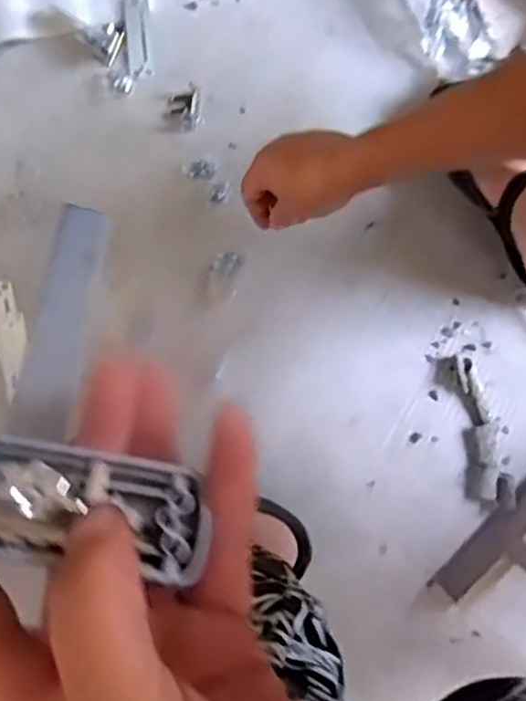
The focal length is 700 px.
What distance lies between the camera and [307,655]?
1.280 feet

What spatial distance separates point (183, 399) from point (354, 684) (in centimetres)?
30.2

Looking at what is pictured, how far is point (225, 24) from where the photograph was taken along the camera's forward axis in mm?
736

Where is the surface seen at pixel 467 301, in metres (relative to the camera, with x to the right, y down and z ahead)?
(0.211, -0.057, 0.755)

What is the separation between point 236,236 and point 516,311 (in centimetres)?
30.2

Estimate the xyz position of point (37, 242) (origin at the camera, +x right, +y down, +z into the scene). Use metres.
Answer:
(-0.239, -0.116, 0.708)

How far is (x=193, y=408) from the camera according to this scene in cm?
72.6

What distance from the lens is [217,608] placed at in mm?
215

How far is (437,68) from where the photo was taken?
0.74 meters

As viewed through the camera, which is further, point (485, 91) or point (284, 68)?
point (284, 68)

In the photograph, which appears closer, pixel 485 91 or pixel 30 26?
pixel 485 91

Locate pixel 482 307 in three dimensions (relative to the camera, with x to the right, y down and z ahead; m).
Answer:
(0.227, -0.051, 0.756)

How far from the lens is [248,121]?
73.7 centimetres

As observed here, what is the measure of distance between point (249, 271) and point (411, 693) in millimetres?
423

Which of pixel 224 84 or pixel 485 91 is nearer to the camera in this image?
pixel 485 91

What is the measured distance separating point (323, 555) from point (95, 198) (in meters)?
0.43

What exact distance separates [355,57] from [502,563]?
54.0cm

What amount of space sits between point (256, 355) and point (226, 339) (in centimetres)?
3.5

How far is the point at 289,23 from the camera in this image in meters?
0.74

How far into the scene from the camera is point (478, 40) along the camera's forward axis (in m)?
0.76

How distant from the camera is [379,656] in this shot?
730mm
